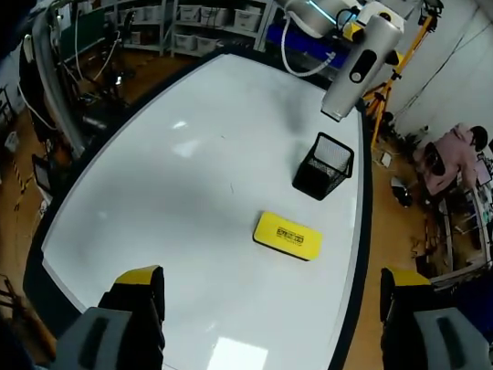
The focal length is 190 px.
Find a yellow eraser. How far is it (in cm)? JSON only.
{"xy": [278, 233], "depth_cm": 30.0}
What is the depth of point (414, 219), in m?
1.602
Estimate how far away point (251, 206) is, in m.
0.336
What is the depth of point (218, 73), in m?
0.525
